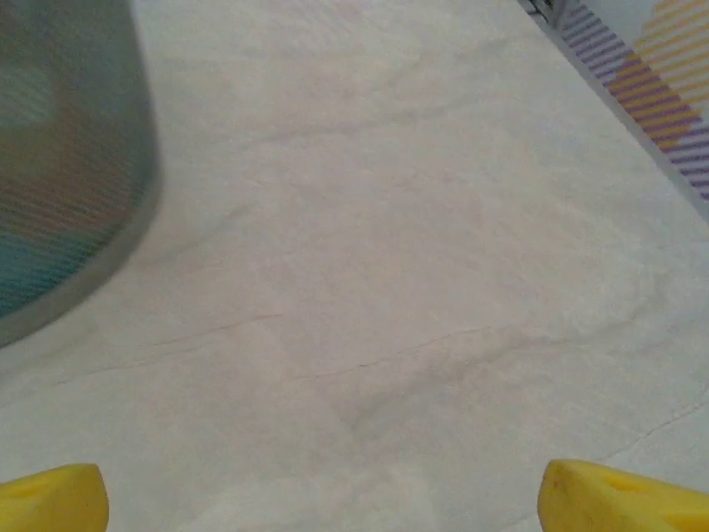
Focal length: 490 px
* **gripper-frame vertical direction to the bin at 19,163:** up
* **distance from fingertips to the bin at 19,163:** 158 mm
